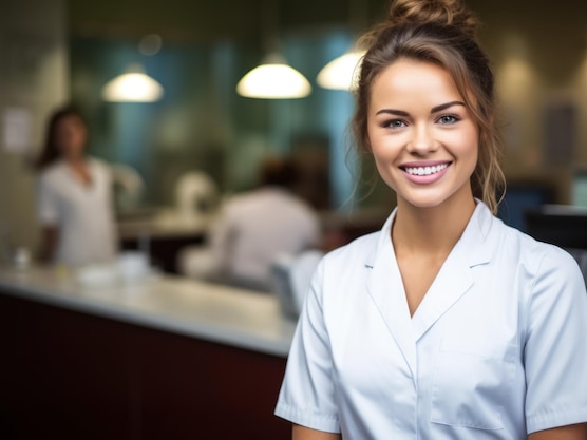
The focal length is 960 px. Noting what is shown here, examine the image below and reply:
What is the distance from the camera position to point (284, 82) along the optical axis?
18.2ft

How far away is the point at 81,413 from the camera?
390cm

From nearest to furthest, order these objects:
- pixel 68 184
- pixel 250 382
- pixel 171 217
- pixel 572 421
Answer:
pixel 572 421, pixel 250 382, pixel 68 184, pixel 171 217

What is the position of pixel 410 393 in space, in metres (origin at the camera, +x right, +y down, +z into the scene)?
(0.21, 0.32, 1.75)

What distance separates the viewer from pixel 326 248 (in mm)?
5999

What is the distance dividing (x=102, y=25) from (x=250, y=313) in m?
4.82

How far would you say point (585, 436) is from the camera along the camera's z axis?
1.72m

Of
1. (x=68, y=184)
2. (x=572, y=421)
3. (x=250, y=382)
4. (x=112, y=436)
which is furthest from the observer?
(x=68, y=184)

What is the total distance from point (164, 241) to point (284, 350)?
15.2 feet

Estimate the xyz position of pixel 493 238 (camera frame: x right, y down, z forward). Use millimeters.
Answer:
(382, 36, 1832)

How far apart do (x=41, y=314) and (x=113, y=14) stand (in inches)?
164

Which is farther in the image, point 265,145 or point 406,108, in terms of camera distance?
point 265,145

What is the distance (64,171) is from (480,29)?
3.99 m

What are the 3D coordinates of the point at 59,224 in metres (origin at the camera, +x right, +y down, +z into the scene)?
(-1.35, 0.02, 5.56)

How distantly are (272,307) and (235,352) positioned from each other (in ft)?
1.83

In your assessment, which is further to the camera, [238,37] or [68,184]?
[238,37]

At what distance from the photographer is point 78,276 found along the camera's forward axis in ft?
14.6

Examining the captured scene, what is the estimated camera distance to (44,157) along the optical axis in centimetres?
558

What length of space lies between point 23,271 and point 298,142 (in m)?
4.48

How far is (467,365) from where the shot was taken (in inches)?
67.7

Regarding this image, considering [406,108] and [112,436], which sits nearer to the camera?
[406,108]

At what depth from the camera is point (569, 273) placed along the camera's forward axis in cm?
171

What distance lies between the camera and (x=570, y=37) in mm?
6344
